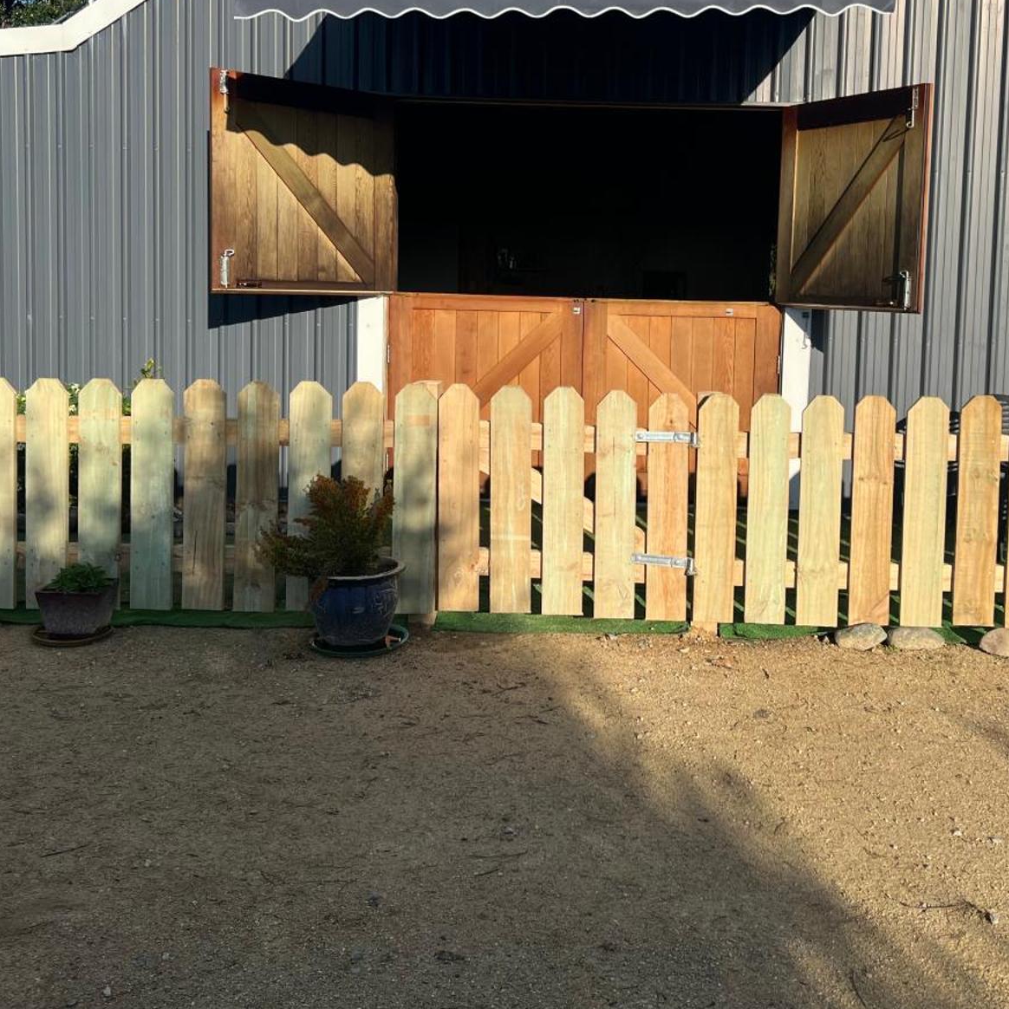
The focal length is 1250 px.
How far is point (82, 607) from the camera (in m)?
4.531
